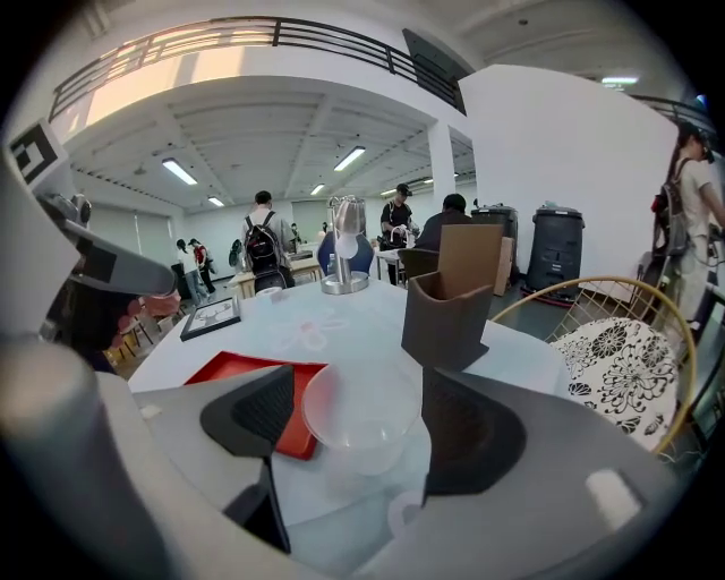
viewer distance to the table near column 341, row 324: 0.31 m
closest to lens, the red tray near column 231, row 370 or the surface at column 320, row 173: the red tray near column 231, row 370
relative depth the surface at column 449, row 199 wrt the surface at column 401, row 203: -0.96 m
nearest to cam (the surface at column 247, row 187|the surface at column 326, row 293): the surface at column 326, row 293
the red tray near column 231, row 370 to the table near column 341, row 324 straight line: 0.19 m
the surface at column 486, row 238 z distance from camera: 0.15 m
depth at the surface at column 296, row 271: 1.95 m
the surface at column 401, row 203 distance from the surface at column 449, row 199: 1.06 m
